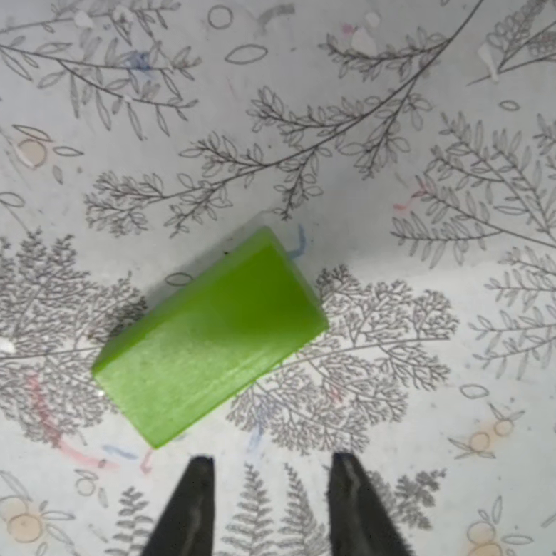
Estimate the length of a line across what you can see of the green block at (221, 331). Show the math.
Real size ≈ 6.1 cm
Edge pixels: (118, 408), (300, 274)
Size in the image = √((300 − 118)² + (408 − 274)²) = 226 px
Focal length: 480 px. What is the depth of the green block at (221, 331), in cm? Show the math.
Distance = focal length × real size / size in the image = 480 × 6.1 / 226 = 13.0 cm
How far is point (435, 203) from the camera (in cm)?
14.1
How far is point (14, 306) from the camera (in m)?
0.141
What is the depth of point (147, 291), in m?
0.142
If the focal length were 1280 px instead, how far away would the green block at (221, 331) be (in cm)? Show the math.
Distance = focal length × real size / size in the image = 1280 × 6.1 / 226 = 34.5 cm
